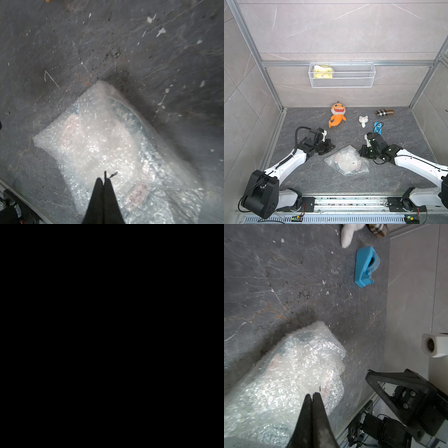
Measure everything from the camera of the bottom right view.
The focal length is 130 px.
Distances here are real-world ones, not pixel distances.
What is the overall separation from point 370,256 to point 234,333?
0.39 m

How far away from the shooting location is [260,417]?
0.479 feet

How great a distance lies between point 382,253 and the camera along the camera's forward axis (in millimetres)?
598

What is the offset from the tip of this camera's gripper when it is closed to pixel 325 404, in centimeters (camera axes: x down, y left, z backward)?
(7.6, 0.5, -15.1)

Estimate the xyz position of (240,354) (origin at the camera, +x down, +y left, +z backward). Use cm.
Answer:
(2.3, 12.3, -14.3)

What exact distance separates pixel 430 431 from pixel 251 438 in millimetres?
221

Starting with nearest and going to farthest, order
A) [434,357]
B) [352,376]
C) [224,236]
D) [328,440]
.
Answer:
[328,440], [224,236], [434,357], [352,376]

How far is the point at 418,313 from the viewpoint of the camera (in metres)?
0.72

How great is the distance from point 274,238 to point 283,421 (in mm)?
254

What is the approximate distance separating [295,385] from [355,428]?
37.7 centimetres

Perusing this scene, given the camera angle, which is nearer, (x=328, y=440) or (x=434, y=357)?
(x=328, y=440)

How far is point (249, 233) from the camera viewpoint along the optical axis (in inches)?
5.62

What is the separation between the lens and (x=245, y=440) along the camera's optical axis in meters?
0.14

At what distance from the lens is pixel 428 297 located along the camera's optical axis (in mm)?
698

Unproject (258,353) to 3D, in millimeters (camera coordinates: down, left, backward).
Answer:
(24, 111, -162)

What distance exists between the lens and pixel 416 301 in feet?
2.37

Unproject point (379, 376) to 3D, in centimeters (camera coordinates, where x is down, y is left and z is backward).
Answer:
(5.8, -6.3, -21.0)

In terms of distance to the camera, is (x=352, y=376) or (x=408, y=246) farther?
(x=408, y=246)

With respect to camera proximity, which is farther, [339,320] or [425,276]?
[425,276]

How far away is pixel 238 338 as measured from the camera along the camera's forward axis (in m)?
0.14

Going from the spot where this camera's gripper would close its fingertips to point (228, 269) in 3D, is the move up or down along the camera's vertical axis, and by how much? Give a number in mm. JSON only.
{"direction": "up", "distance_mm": 123}

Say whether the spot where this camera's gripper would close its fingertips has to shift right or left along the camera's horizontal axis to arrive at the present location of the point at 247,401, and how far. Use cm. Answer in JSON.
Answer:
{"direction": "left", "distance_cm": 8.6}

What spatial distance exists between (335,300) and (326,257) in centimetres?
9.2

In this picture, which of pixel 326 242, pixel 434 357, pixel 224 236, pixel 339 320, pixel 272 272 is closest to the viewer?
pixel 224 236

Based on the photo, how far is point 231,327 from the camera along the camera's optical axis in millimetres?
133

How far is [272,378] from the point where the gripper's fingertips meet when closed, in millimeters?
85

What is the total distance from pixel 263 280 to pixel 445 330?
0.79m
